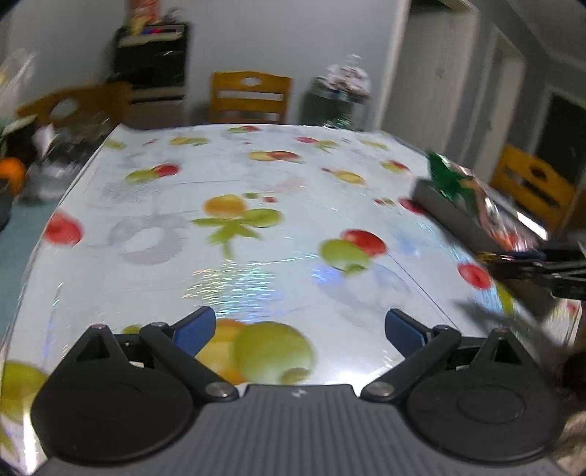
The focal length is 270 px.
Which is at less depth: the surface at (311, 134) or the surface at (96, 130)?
surface at (96, 130)
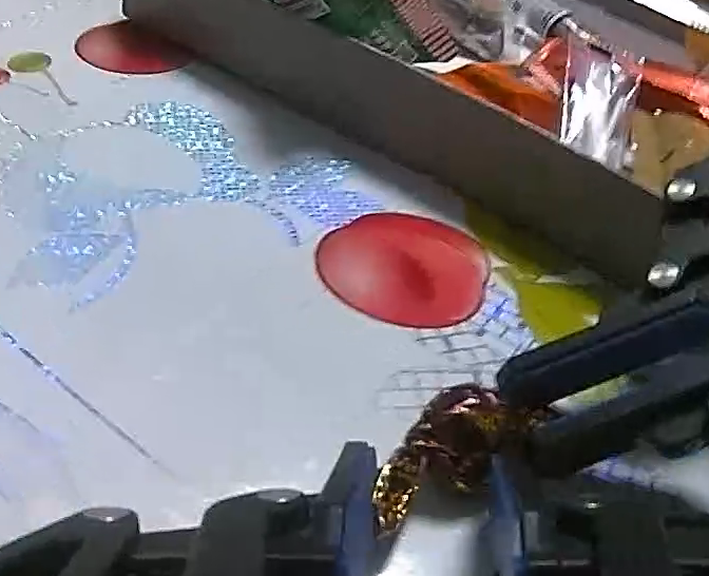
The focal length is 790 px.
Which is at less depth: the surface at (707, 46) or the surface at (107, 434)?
surface at (107, 434)
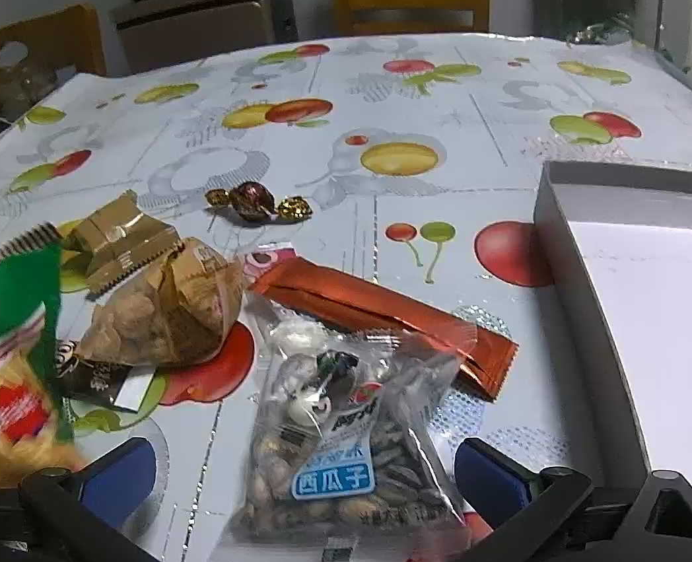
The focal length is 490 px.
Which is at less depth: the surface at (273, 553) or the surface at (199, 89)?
surface at (273, 553)
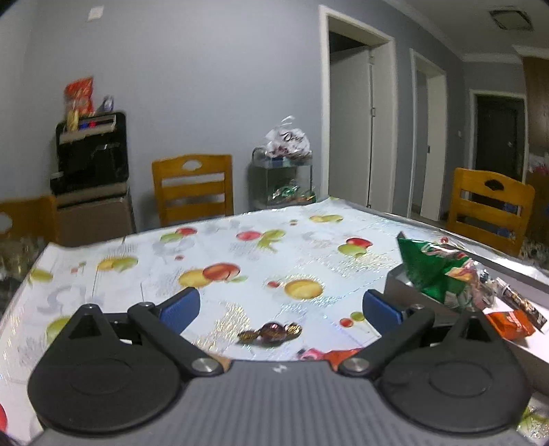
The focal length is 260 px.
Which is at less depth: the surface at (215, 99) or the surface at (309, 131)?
surface at (215, 99)
